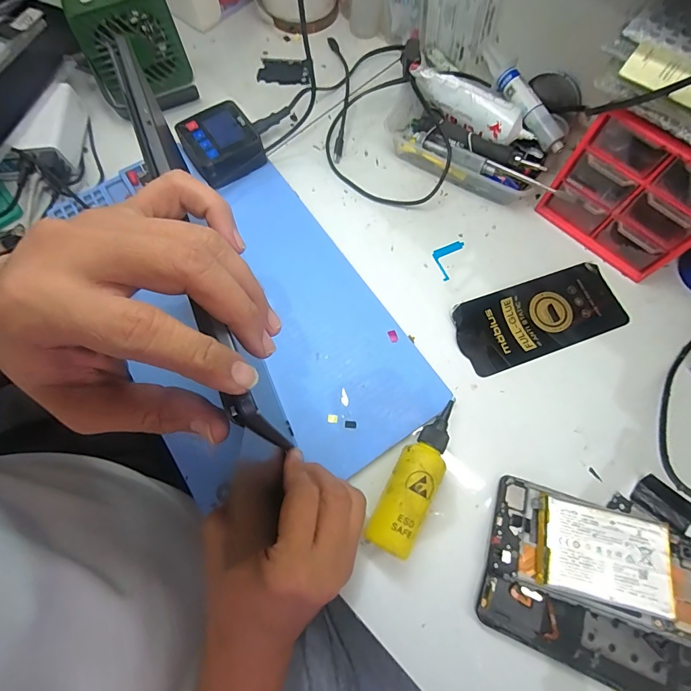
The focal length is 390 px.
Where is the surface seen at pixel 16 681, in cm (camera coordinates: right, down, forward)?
(-15.9, 16.2, 18.8)

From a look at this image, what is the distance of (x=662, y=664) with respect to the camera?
273mm

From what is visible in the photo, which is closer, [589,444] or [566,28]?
[589,444]

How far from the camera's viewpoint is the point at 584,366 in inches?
13.82

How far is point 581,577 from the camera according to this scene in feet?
0.919

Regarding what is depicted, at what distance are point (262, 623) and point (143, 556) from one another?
5.01 inches

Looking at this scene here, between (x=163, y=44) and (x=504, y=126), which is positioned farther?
(x=163, y=44)

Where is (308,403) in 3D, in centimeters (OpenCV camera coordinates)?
(-3.1, 4.9, 33.0)

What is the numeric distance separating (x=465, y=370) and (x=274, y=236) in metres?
0.224

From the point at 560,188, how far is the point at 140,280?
1.248 ft

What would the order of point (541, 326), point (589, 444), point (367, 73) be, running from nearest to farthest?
1. point (589, 444)
2. point (541, 326)
3. point (367, 73)

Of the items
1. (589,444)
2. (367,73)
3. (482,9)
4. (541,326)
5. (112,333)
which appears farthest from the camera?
(367,73)

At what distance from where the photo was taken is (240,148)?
38.7 cm

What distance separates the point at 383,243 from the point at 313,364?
14.6 centimetres

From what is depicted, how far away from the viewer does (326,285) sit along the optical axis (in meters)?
0.367

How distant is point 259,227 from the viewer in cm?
39.2

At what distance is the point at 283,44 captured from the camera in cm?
48.1

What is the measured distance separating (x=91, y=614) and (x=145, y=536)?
78 mm

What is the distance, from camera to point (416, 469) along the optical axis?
28.7cm

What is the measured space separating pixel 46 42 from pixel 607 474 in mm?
667

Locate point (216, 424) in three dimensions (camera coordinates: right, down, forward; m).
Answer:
(-0.056, 0.034, 0.169)

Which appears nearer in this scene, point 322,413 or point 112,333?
point 112,333

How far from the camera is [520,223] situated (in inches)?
15.94
